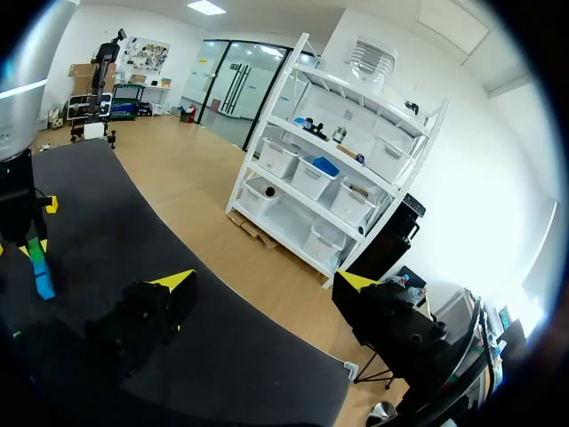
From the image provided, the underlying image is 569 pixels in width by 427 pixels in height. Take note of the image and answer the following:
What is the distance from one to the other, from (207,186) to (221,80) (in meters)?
2.747

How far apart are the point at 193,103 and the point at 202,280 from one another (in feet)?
15.136

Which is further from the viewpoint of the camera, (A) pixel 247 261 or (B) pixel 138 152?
(B) pixel 138 152

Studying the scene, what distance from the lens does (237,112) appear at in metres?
3.381

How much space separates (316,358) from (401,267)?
1.840m

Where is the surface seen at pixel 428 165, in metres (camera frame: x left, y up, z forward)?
(-1.445, 0.383, 1.253)

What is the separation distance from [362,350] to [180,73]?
18.227ft

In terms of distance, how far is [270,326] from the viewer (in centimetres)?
30.5

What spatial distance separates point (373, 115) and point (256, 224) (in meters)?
1.424

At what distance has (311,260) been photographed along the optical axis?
1.458 metres

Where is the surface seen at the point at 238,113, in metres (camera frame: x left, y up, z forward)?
(0.649, 1.855, 3.385)

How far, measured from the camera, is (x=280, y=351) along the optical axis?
26.3 centimetres

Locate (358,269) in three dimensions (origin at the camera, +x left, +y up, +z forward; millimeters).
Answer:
(-752, -547, 1431)

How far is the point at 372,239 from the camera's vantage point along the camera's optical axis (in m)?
1.165

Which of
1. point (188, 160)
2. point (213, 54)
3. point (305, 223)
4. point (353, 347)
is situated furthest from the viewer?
point (213, 54)

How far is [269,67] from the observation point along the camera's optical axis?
2.737 meters

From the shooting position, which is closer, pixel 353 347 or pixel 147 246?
pixel 147 246

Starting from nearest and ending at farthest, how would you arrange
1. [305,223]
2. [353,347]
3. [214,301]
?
1. [214,301]
2. [353,347]
3. [305,223]

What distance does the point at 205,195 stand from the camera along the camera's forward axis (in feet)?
6.135

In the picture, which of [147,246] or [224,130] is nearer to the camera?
[147,246]

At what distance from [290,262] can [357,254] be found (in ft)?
1.922

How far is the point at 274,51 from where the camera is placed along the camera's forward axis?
8.458 ft

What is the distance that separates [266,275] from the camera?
1.352 m
